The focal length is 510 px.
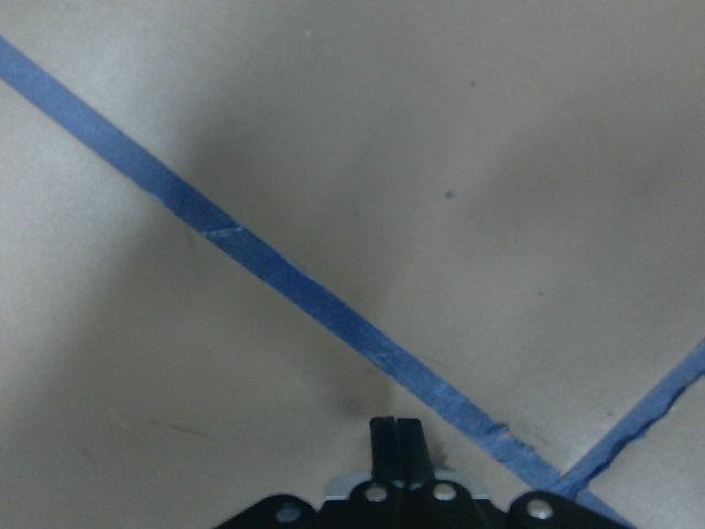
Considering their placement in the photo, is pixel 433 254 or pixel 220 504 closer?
pixel 433 254

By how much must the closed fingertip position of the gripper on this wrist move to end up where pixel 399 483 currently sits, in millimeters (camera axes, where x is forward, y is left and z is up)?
(-38, 2, 6)

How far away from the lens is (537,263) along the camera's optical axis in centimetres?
15.4

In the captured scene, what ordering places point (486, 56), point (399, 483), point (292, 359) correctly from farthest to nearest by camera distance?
point (292, 359) > point (486, 56) > point (399, 483)

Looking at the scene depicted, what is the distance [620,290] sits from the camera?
0.506 ft

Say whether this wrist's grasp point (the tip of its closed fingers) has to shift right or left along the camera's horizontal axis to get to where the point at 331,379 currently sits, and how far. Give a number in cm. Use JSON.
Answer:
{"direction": "left", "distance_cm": 2.0}

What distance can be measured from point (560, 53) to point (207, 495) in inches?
6.97

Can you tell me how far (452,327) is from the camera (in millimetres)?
159

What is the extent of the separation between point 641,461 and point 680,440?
14mm

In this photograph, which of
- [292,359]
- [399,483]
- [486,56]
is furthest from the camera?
[292,359]

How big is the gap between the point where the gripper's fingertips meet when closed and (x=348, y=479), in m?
0.020

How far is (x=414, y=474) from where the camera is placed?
0.124 m

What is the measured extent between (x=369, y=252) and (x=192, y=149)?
61 millimetres

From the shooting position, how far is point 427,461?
0.426 ft

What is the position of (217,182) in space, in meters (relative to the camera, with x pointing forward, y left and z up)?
(0.152, 0.041, 0.025)

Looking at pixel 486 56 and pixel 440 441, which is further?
pixel 440 441

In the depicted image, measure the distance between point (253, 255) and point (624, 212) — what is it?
111mm

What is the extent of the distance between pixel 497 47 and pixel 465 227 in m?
0.051

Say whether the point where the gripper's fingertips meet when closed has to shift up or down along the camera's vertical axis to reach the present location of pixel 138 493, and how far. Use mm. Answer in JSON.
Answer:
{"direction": "down", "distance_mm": 20}

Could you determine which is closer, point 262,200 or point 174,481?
point 262,200

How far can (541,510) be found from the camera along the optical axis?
4.06 inches

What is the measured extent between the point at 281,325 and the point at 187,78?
7.8cm

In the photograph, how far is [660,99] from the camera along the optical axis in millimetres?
143

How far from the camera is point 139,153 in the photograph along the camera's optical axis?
15.1 cm

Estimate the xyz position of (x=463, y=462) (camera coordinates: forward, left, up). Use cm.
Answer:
(16.8, -3.5, -6.4)

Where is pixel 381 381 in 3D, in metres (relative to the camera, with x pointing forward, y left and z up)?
(0.163, -0.008, -0.037)

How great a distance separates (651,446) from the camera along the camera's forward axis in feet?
0.538
